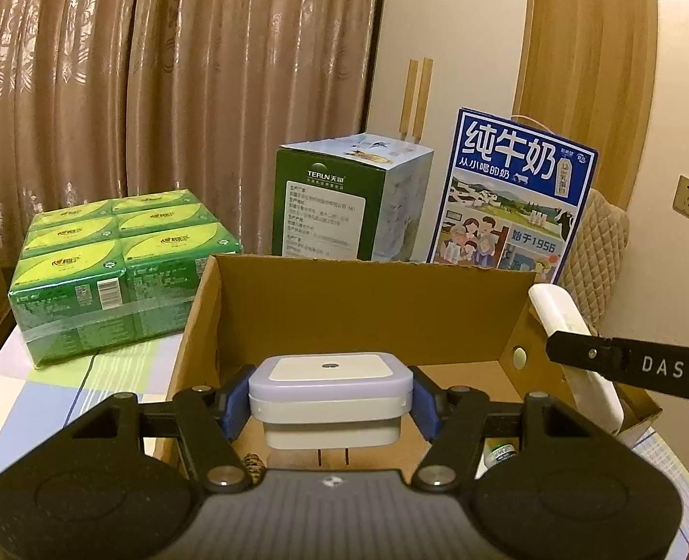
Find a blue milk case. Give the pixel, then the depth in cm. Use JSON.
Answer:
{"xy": [515, 190], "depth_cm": 48.9}

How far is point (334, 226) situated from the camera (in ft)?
1.238

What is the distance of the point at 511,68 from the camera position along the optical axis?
1.715 ft

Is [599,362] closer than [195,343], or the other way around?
[599,362]

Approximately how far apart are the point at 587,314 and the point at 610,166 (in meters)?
0.366

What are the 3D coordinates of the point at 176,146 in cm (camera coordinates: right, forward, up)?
(-58.7, 110.5, 47.3)

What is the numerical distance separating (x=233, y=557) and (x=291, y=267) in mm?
265

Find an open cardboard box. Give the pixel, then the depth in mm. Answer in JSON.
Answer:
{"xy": [371, 296], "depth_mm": 326}

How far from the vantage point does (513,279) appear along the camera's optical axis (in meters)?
0.347

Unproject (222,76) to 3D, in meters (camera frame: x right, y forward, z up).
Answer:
(-0.423, 1.070, 0.720)

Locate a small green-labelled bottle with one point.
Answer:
(501, 453)

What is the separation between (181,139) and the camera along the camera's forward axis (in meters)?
1.110

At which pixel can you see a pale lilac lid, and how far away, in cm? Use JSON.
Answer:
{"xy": [330, 393], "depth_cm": 11.6}

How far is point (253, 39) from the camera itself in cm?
101.2

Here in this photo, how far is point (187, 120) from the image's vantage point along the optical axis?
109.6 centimetres

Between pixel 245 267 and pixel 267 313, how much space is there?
5.0cm

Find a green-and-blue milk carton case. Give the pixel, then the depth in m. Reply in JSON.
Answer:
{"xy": [346, 200], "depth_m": 0.360}

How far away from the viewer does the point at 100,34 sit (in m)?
0.820

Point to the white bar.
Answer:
(568, 325)

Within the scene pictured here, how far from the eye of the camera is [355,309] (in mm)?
331

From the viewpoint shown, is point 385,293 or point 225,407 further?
point 385,293

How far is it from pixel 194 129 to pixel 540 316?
1274 millimetres

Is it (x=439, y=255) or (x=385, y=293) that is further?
(x=439, y=255)
